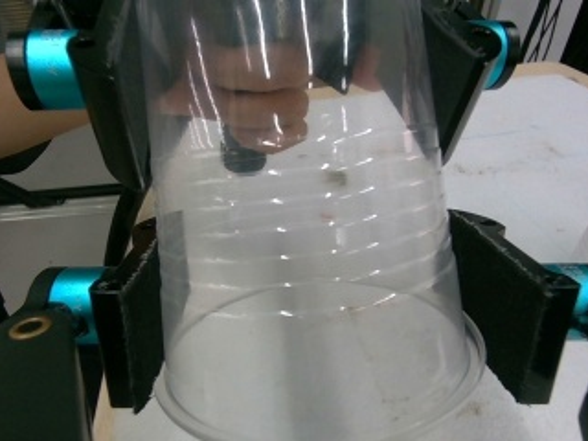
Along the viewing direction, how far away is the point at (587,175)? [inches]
Looks like 14.0in.
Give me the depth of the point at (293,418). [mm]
It's roughly 74mm from the lens.
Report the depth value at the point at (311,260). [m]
It's about 0.073m away.
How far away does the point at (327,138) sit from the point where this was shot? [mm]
About 72mm.
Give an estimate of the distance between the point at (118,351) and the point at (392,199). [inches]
approx 2.3in
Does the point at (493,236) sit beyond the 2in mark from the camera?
yes
